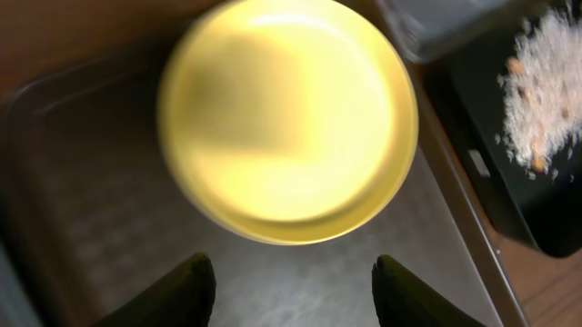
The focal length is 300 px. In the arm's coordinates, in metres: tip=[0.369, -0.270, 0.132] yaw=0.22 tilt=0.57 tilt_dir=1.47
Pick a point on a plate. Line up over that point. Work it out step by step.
Plate: pixel (287, 118)
Spot straight below the gripper: (258, 223)
Error right in the image ≈ 0.022 m
Error up in the image ≈ 0.080 m
Image right, in the arm's axes = (cos(yaw), sin(yaw)) = (cos(0.22), sin(0.22)) = (0.976, 0.218)
Image up, in the arm's axes = (-sin(yaw), cos(yaw)) = (-0.218, 0.976)
Move = error right × image right + error up × image up = 0.022 × (0.976, 0.218) + 0.080 × (-0.218, 0.976) = (0.004, 0.083) m
New position = tip + move = (0.369, -0.270) + (0.004, 0.083) = (0.373, -0.187) m
Length of the move = √(0.004² + 0.083²) = 0.083 m
Lined up before moving (within 0.02 m)? 0.083 ≥ 0.02, so no
